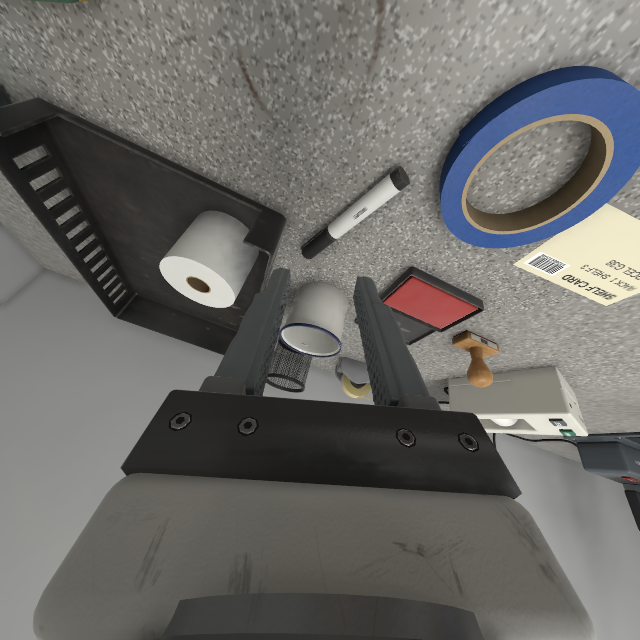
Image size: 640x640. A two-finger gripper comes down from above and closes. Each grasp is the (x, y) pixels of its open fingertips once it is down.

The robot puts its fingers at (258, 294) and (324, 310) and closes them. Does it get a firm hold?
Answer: No

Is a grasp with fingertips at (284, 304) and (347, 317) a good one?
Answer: Yes

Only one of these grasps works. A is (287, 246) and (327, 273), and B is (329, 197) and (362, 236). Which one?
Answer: B

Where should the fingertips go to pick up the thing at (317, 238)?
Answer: [[334, 204], [358, 230]]

